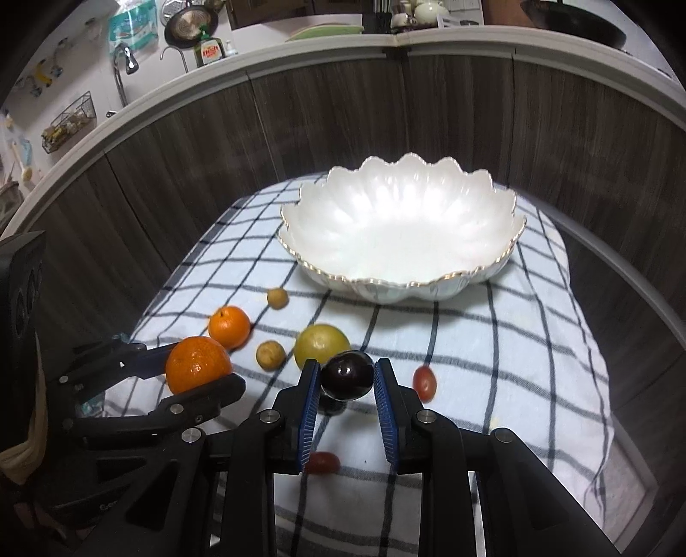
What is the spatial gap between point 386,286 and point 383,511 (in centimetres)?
16.8

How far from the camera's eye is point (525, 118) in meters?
0.361

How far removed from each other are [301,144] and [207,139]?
25.3cm

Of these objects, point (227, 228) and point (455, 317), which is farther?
point (227, 228)

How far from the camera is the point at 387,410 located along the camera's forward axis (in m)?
0.083

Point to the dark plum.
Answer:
(347,375)

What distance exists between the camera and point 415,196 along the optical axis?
376 mm

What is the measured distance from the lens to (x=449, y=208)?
1.137ft

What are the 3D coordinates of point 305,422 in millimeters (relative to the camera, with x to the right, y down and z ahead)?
(-14, 42, 80)

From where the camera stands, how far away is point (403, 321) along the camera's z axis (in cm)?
25.1

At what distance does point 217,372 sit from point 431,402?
0.158 m

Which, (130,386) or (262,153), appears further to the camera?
(262,153)

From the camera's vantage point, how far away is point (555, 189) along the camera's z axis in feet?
1.288

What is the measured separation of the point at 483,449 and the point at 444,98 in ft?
2.493

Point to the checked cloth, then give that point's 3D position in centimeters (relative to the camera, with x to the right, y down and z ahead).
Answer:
[493, 343], at (13.4, 4.4, 21.2)

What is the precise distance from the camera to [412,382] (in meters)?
0.207

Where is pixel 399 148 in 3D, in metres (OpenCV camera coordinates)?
(0.172, -0.482, 0.763)

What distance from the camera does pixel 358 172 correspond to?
0.382m

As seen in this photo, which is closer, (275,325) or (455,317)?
(455,317)
